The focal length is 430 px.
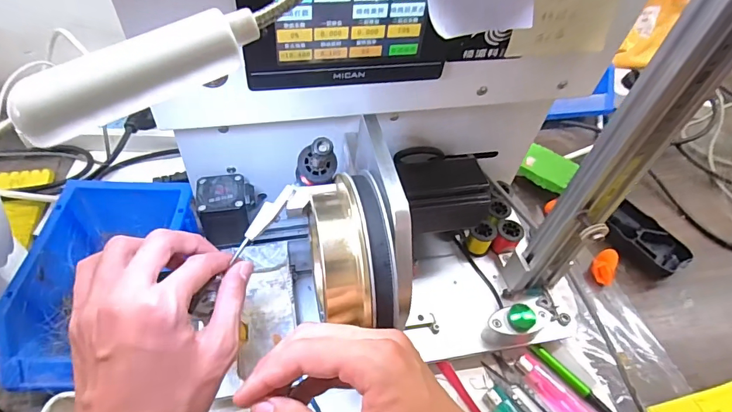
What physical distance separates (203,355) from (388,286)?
0.109m

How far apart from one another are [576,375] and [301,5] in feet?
1.282

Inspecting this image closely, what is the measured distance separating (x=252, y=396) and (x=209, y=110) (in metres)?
0.195

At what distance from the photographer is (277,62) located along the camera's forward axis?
0.270m

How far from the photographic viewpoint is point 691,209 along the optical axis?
55.9 centimetres

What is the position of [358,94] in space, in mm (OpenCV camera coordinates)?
(-7, -86, 325)

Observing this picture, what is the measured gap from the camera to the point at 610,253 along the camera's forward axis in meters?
0.487

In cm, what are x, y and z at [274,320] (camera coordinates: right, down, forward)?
(-8.5, 10.4, 39.2)

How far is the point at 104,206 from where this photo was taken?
16.55 inches

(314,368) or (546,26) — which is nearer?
(314,368)

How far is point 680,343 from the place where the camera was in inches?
17.56

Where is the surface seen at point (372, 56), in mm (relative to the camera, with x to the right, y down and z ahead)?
(4, -101, 285)

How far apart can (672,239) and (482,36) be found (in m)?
0.365

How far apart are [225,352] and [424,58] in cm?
22.8

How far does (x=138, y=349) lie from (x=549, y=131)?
617mm

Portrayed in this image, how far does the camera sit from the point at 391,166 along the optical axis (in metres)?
0.270

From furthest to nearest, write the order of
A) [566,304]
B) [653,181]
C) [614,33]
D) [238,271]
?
[653,181], [566,304], [614,33], [238,271]

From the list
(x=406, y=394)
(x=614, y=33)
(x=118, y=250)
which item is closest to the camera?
(x=406, y=394)

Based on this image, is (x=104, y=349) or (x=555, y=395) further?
(x=555, y=395)

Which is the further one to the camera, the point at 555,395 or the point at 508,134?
the point at 508,134

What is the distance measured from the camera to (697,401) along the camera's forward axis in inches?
15.72

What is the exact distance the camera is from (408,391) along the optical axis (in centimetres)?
20.1

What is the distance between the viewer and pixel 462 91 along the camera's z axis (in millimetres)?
335
